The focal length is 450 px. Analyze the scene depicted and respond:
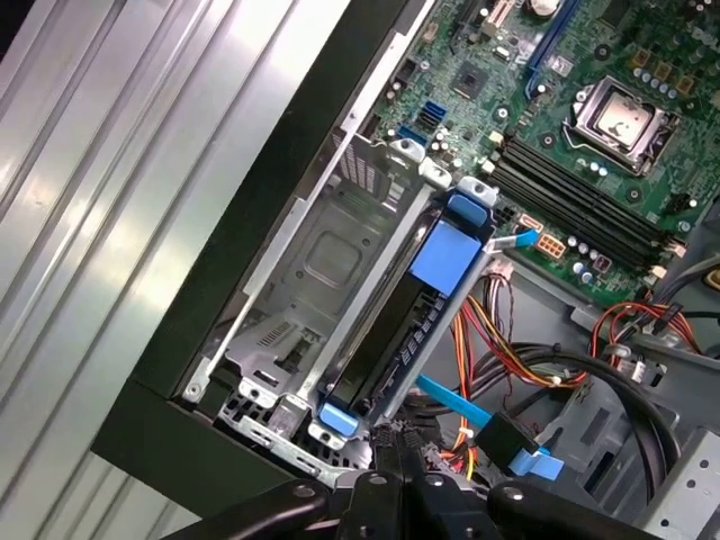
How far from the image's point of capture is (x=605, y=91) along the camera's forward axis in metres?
0.32

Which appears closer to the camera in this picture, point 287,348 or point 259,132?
point 287,348

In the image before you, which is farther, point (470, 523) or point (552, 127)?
point (552, 127)

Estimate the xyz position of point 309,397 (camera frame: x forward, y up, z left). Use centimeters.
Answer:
(19.8, -5.4, 2.2)

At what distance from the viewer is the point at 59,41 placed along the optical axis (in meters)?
0.34

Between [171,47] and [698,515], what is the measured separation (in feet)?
1.43

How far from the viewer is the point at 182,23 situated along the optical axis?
13.59 inches

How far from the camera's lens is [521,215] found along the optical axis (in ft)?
1.07

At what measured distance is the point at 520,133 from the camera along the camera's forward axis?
328 mm

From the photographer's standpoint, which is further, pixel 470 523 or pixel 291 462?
pixel 291 462

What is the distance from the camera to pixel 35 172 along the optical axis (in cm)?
35.0

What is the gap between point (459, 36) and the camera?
32.3cm

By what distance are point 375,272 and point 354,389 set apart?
0.174ft

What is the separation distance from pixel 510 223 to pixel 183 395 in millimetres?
251

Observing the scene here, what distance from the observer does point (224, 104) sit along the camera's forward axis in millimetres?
348

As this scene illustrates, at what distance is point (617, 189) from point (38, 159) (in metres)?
0.45

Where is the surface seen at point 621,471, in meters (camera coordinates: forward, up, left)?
(0.321, -0.143, -0.191)

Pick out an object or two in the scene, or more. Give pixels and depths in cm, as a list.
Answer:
- metal drive cage (322, 259): 34.7 cm
